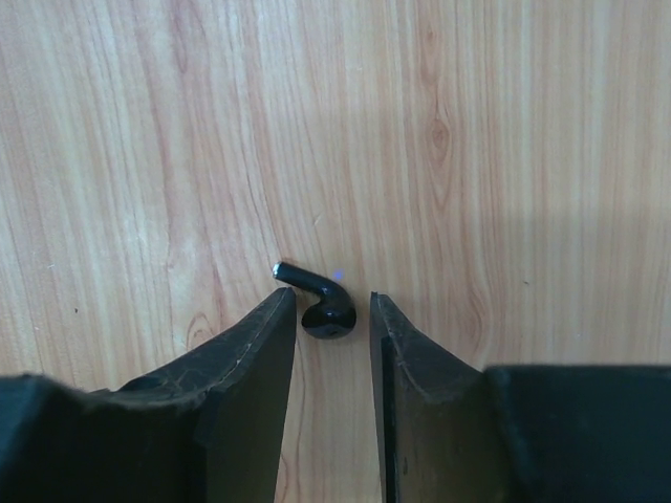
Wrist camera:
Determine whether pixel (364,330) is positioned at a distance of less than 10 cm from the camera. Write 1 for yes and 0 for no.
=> 0
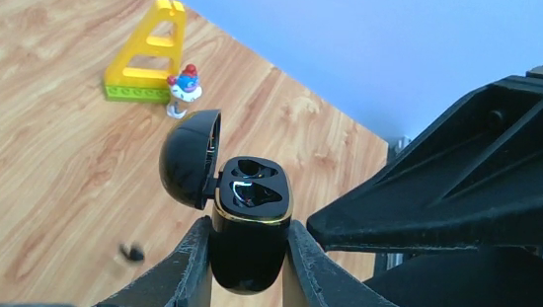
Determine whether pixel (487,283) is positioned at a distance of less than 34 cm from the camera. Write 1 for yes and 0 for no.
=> 1
